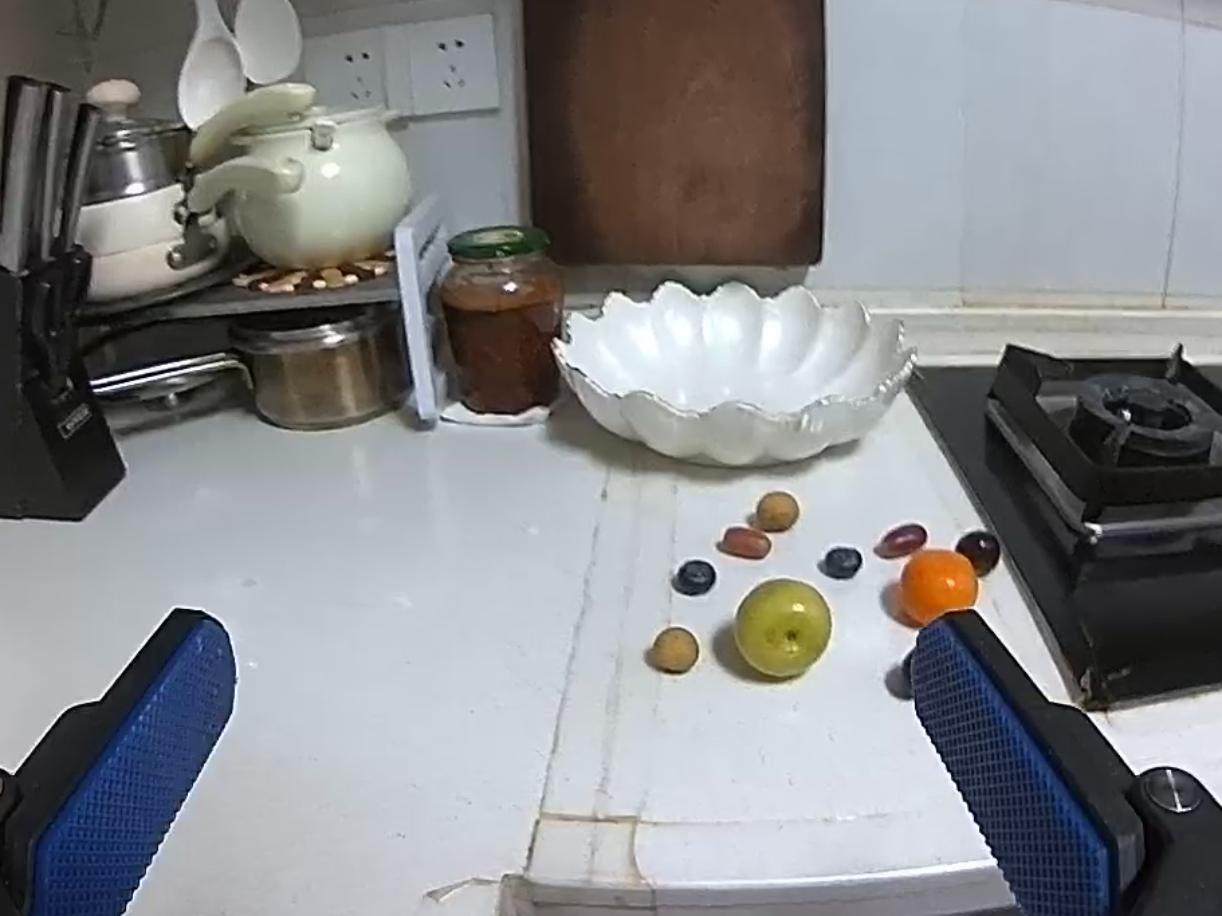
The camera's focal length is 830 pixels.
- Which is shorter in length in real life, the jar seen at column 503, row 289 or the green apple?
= green apple
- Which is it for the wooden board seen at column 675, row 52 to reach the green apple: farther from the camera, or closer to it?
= closer
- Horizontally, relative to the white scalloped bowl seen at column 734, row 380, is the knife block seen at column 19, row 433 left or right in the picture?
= left
